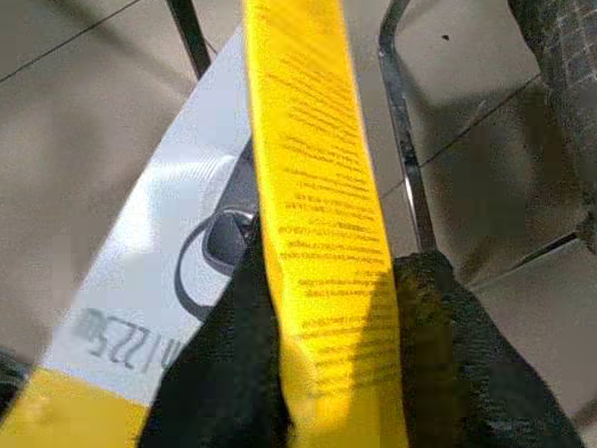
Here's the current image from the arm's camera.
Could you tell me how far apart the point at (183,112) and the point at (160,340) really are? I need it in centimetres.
Approx. 6.0 cm.
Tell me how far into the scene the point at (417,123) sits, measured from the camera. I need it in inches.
Approx. 28.7 in.
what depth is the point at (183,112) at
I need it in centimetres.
Approx. 12.5 cm.
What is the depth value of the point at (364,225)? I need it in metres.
Approx. 0.096 m.
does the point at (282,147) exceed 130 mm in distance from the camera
No.
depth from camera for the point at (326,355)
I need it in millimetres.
Approx. 68 mm.
